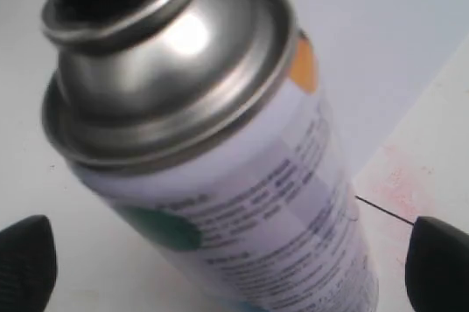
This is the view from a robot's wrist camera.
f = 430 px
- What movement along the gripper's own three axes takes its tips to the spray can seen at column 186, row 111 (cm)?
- Left: 0.8cm; up: 5.3cm; back: 2.8cm.
